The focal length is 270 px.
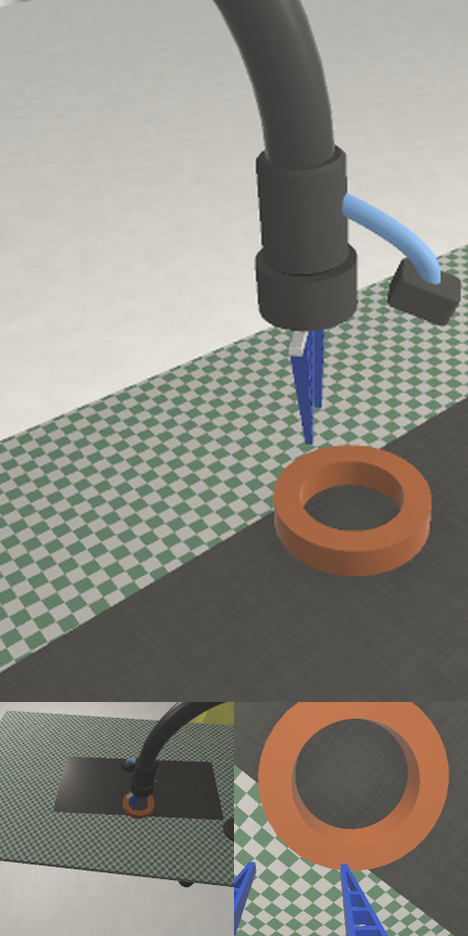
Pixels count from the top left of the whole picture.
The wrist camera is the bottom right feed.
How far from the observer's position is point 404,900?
0.219 meters

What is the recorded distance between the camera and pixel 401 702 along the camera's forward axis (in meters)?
0.139

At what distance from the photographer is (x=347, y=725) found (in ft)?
0.535

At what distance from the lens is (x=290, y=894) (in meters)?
0.206

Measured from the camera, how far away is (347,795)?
0.591ft
